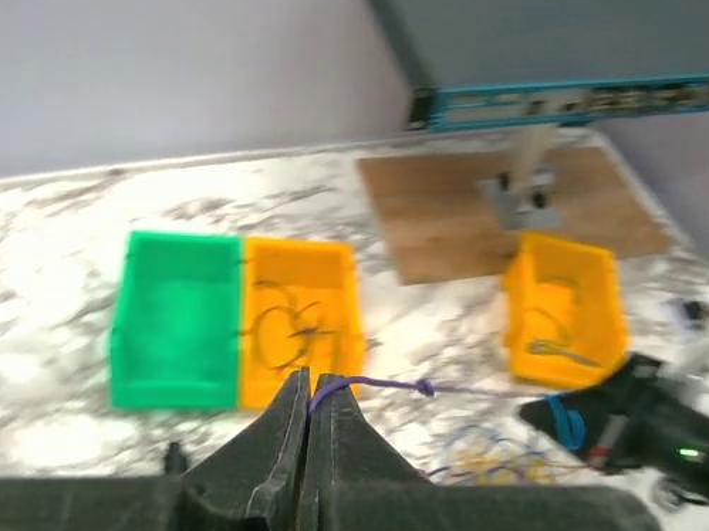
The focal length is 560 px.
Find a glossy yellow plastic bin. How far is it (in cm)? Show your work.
Location: (564, 338)
Endpoints: (510, 311), (622, 308)
Apparent size = √((622 − 510)² + (311 − 308)²) = 112 px
Real size ≈ 12.9 cm
Distance from the camera = focal length × real size / apparent size = 560 × 12.9 / 112 = 64.5 cm
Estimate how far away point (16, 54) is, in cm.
58.8
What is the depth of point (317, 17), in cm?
67.0
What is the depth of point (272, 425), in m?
0.10
